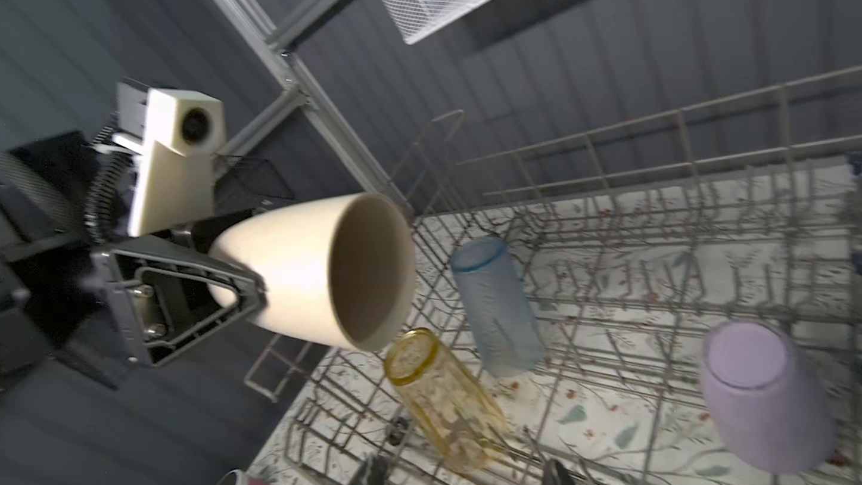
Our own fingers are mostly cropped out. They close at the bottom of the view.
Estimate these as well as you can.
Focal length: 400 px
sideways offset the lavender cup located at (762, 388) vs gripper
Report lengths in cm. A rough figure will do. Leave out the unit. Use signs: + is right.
+18
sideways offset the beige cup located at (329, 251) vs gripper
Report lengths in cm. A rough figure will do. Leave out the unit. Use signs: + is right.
-6
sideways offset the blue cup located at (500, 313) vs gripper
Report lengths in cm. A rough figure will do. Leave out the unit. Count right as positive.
+5
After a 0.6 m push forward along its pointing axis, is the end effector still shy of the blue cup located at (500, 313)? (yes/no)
No
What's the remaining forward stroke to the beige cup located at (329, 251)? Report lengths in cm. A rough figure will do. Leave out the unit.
10
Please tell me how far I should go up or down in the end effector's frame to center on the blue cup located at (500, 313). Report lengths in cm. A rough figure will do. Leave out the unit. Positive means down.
+17
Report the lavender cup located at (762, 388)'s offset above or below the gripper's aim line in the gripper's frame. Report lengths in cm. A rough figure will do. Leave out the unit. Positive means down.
+9
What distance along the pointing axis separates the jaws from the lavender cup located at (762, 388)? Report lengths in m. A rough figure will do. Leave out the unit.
0.12
